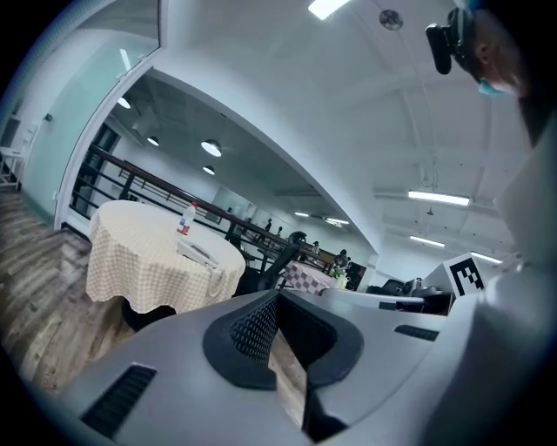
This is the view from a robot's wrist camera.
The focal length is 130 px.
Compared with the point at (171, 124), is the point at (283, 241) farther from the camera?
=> no
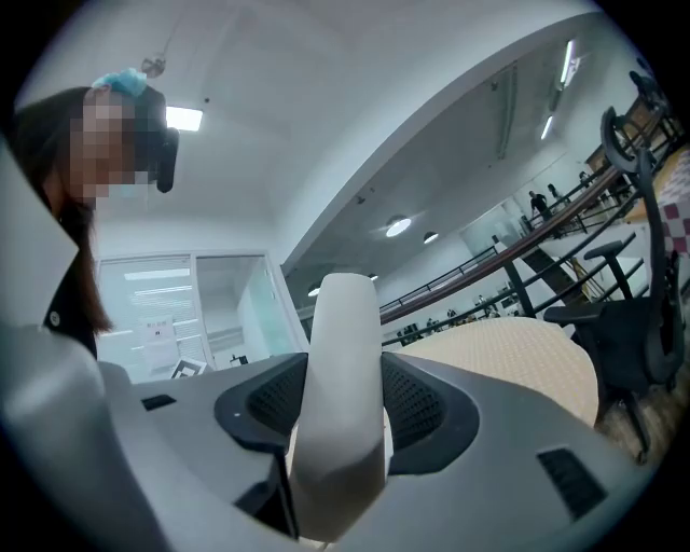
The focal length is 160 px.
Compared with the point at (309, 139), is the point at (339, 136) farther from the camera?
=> no
